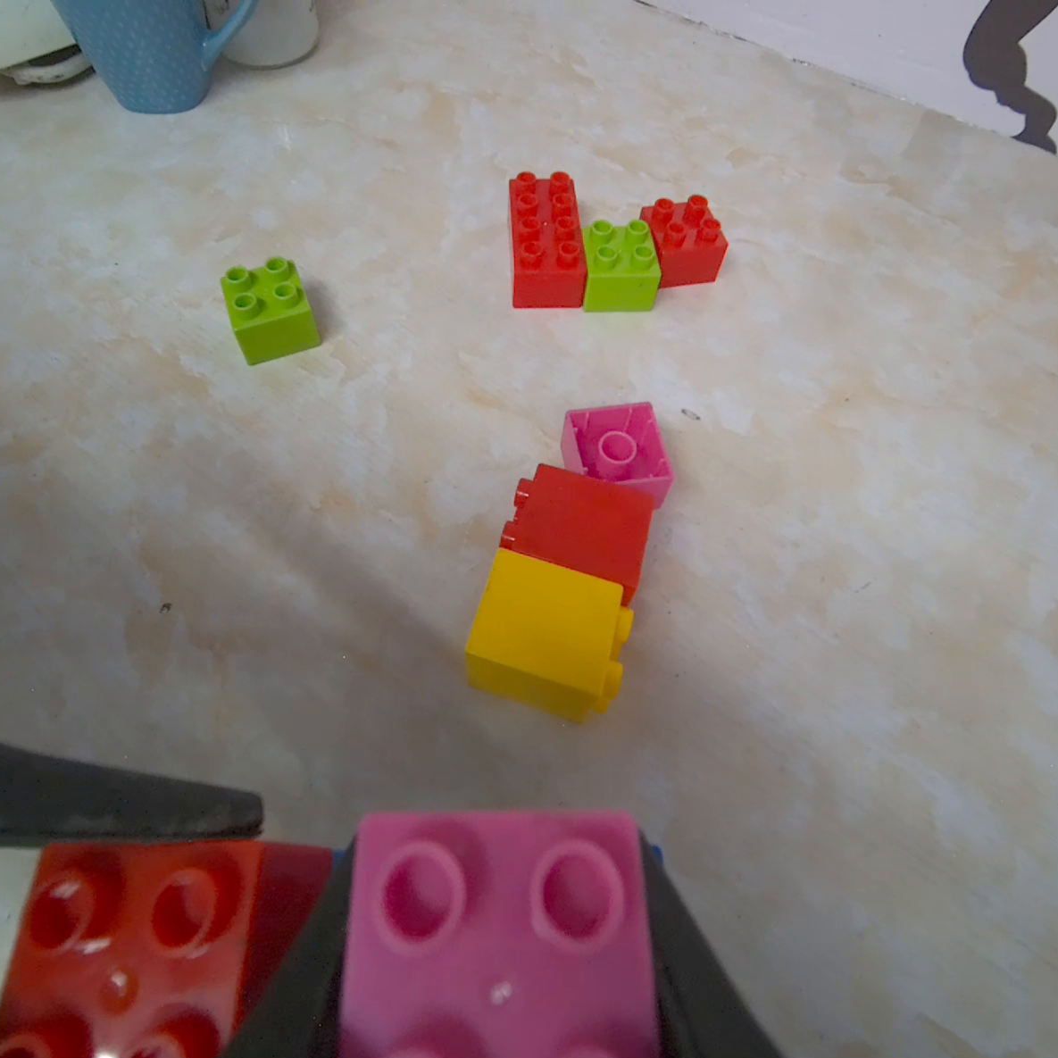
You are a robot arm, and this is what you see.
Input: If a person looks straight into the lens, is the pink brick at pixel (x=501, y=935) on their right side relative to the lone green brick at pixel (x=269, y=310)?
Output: no
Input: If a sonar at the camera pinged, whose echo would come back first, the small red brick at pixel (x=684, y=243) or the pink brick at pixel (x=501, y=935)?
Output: the pink brick
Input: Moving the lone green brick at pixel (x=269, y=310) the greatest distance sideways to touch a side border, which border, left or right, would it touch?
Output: right
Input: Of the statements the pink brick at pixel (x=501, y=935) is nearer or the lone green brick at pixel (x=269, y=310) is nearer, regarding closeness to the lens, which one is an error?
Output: the lone green brick is nearer
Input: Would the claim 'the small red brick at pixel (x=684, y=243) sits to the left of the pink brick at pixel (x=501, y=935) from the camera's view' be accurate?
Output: no
